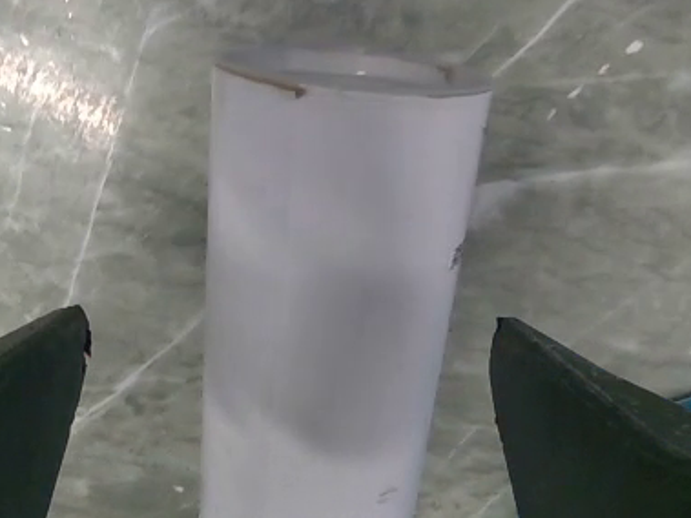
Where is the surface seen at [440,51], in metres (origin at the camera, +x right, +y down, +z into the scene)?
(0.027, -0.059, 0.203)

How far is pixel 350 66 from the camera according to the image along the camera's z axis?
0.196 m

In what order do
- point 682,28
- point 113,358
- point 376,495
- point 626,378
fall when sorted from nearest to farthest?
point 376,495 < point 682,28 < point 113,358 < point 626,378

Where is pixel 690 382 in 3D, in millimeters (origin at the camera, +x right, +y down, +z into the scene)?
(125, 44, 263)

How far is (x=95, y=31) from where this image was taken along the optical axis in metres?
0.189

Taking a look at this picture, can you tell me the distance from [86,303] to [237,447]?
0.078m

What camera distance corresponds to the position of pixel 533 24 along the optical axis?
20.3cm

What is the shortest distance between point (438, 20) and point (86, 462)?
0.187m

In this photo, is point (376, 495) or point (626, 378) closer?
point (376, 495)

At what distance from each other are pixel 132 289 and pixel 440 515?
147 millimetres

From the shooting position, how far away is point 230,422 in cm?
17.7

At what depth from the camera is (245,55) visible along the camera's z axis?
7.74 inches

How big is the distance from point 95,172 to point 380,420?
4.28 inches

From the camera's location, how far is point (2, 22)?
185 mm

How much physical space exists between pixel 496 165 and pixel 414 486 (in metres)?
0.097

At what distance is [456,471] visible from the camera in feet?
0.881

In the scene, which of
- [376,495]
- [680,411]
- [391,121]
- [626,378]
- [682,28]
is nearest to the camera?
[680,411]

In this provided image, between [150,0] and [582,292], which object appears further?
[582,292]

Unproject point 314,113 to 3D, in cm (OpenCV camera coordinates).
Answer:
(-0.6, -2.8, 13.9)

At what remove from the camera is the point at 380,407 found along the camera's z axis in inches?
6.64

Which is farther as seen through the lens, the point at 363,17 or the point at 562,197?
the point at 562,197

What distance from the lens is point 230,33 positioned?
0.635 ft

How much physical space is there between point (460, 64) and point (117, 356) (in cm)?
14.1
